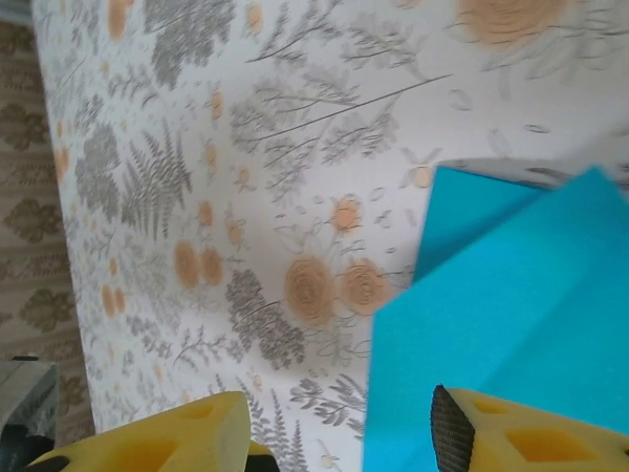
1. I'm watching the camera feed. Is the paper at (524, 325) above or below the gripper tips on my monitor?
above
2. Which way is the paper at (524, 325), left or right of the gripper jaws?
right
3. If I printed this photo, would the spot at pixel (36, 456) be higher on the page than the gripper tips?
no
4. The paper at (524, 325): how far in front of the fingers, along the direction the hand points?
4.9 cm
